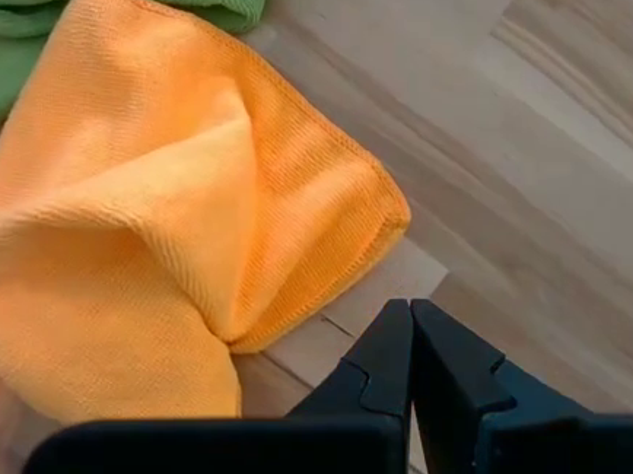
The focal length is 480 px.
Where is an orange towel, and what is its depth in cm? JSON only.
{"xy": [171, 253], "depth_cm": 16.8}
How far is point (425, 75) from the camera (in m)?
0.238
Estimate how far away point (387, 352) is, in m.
0.077
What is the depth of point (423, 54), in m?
0.239
